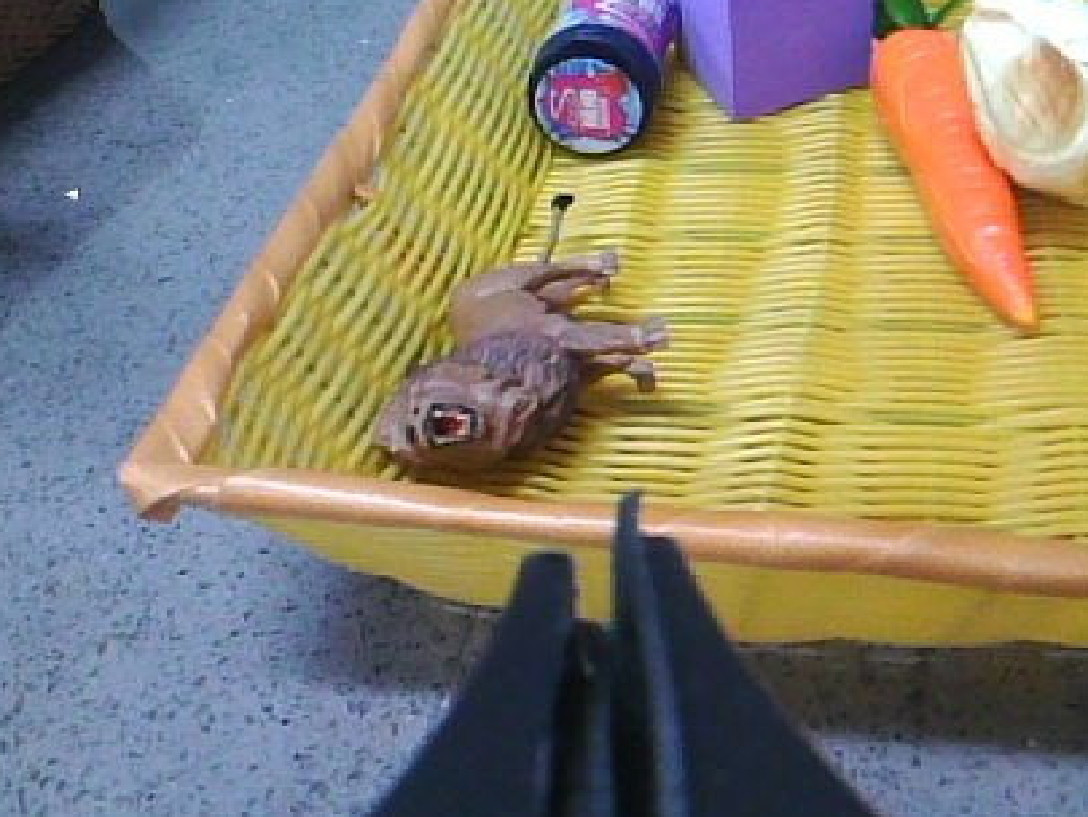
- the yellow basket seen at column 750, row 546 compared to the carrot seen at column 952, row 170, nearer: The yellow basket.
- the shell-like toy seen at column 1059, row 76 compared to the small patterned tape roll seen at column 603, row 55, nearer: The shell-like toy.
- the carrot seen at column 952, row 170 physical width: 1.1 inches.
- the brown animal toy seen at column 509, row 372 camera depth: 13.4 inches.
